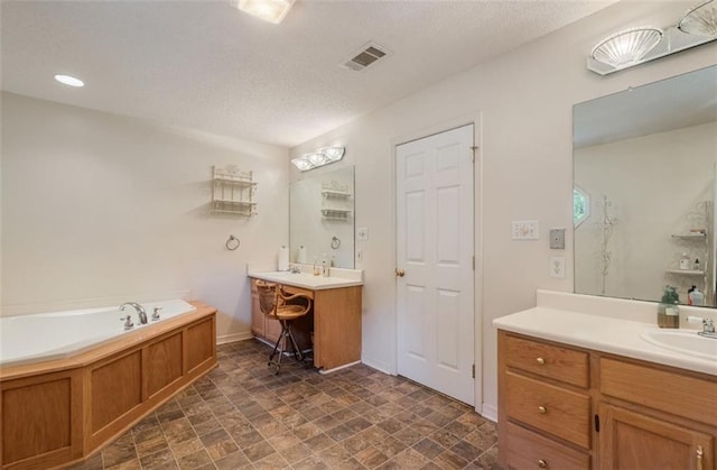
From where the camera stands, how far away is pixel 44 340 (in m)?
2.70

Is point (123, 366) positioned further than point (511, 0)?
Yes

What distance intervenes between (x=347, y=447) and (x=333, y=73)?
2.57 metres

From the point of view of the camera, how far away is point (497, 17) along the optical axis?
1.86m

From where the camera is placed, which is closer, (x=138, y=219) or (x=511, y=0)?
(x=511, y=0)

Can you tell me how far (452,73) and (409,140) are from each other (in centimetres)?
61

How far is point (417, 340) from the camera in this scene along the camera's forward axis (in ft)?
9.20

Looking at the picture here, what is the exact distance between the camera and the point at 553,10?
1.80 metres

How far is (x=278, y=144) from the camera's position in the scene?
4.42m

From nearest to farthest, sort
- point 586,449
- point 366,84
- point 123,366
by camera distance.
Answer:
point 586,449, point 123,366, point 366,84

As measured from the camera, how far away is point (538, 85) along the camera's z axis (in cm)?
204

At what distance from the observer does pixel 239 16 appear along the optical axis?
6.06ft

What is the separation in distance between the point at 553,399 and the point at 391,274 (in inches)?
67.3

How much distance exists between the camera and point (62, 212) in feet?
10.1

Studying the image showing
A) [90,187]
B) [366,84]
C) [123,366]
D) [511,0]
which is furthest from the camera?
[90,187]

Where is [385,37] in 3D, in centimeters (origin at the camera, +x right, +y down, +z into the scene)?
(17, -125, 206)

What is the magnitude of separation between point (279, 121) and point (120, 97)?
1425 millimetres

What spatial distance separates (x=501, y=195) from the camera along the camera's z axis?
2223mm

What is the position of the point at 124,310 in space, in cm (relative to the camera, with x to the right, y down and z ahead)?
(-227, 73, 316)

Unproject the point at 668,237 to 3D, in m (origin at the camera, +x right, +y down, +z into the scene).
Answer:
(1.50, 0.01, 1.58)

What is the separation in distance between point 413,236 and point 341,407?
1475 mm

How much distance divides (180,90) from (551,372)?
3.30m

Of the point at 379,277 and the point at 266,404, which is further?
the point at 379,277
